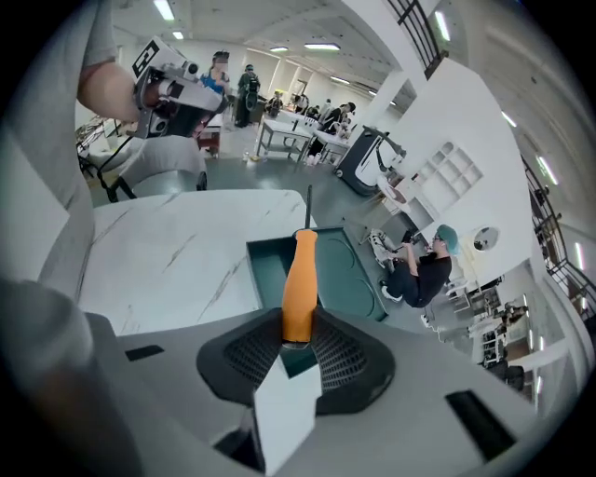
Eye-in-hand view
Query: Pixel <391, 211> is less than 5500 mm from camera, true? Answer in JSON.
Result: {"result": true}
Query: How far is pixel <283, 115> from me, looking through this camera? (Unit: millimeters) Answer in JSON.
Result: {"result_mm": 3450}
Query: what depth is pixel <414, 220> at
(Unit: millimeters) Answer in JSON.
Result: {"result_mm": 2605}
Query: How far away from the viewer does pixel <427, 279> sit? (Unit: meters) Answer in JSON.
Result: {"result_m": 0.955}
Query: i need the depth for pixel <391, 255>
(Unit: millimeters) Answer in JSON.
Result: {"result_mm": 1503}
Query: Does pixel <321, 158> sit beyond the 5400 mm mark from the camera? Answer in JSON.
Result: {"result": false}
